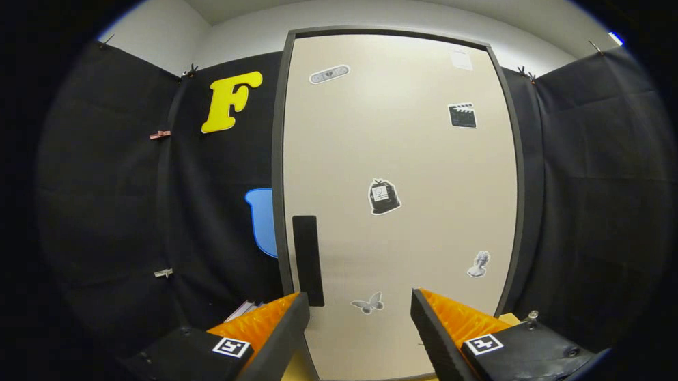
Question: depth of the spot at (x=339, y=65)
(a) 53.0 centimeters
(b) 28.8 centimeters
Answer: b

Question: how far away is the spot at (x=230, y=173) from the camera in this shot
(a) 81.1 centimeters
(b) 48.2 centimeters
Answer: a

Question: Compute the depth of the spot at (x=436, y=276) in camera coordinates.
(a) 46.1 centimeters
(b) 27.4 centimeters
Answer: b

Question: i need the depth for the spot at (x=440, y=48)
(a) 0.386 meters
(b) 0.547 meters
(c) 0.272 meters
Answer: c

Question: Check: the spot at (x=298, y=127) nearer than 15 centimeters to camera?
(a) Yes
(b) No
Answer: b

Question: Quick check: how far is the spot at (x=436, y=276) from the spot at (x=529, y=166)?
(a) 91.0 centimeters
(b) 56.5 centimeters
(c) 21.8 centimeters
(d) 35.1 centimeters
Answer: a

